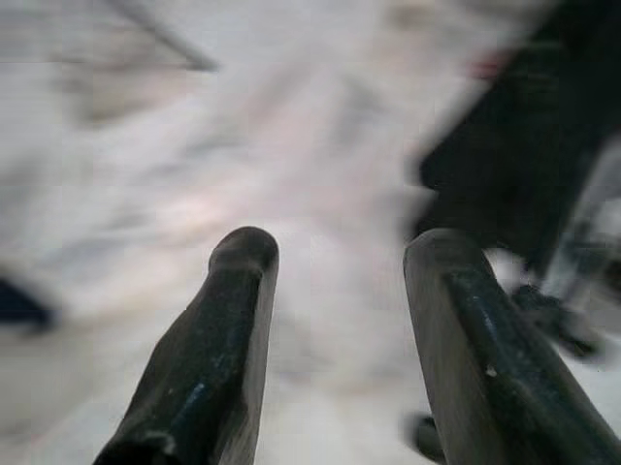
Does the surface at 46,440 fall at a range of less than 200 centimeters from the camera?
yes
Depth of the surface at 73,160 from the viewer? Give it in centimeters.
around 89.7 centimeters
Less than 200 centimeters from the camera: is that where the surface at 335,259 is?
yes
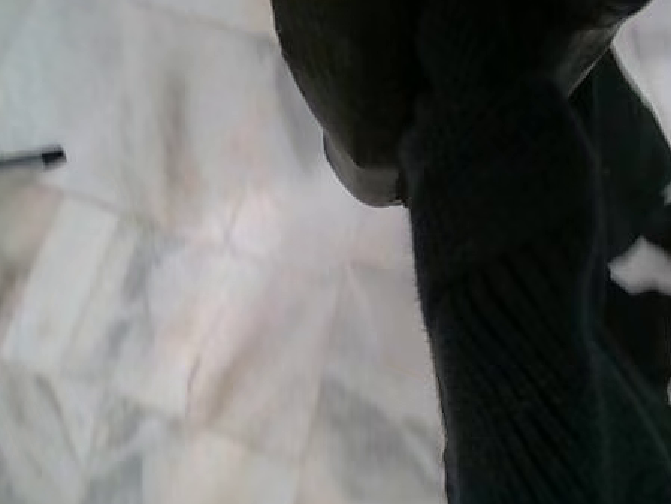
Does the surface at 162,220 fall at a range of less than 200 centimeters from the camera?
yes
Depth of the surface at 163,426 from the viewer? Give it in centimeters.
around 90.4 centimeters
Less than 70 centimeters from the camera: is that where the surface at 144,388 is?
no
